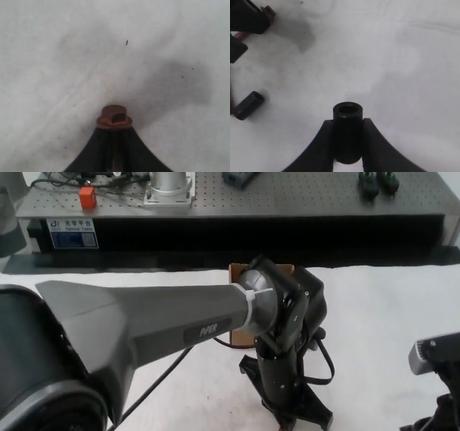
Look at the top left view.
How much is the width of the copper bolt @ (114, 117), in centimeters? Approx. 1.8 centimeters.
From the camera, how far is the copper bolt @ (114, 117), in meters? Approx. 0.112 meters.
